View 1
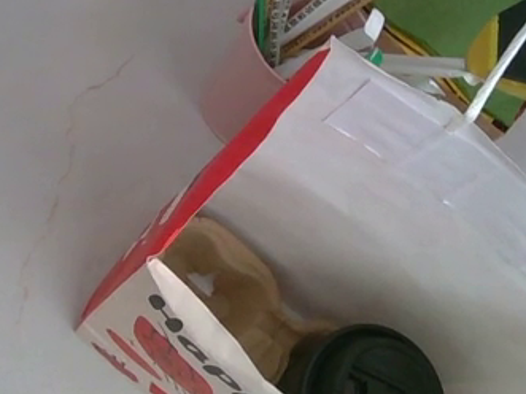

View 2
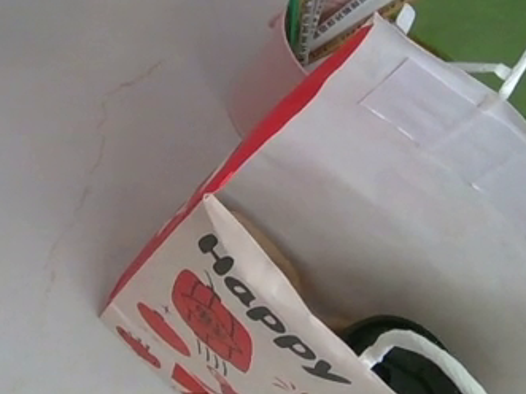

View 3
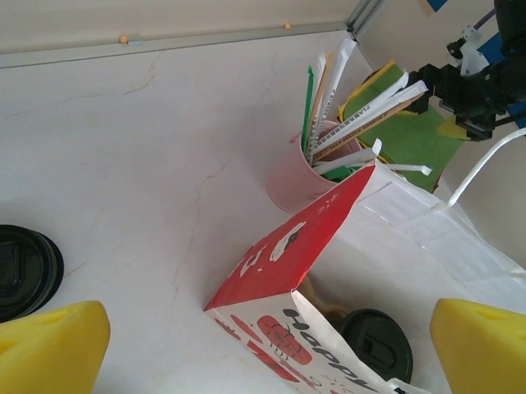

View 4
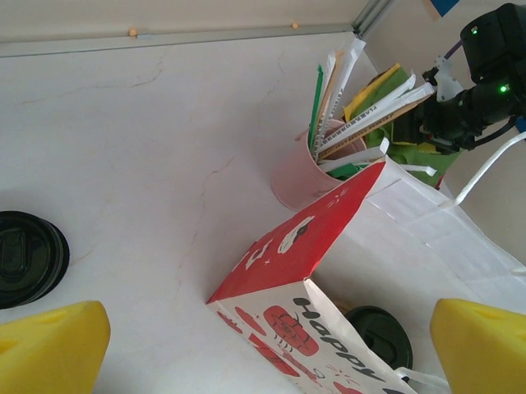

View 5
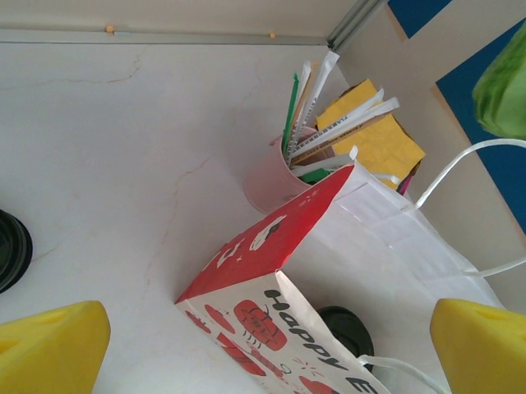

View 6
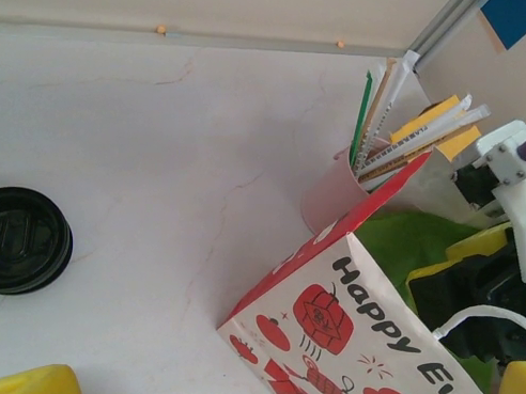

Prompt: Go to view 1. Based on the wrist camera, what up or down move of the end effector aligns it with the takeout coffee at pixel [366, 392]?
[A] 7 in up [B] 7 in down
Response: [B] 7 in down

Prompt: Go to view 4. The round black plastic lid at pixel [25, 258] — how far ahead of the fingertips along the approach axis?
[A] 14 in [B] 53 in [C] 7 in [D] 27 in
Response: [C] 7 in

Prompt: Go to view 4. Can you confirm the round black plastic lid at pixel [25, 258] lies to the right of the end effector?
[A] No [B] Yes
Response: [A] No

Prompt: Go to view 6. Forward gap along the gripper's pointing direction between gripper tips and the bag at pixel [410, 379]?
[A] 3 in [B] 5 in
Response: [B] 5 in

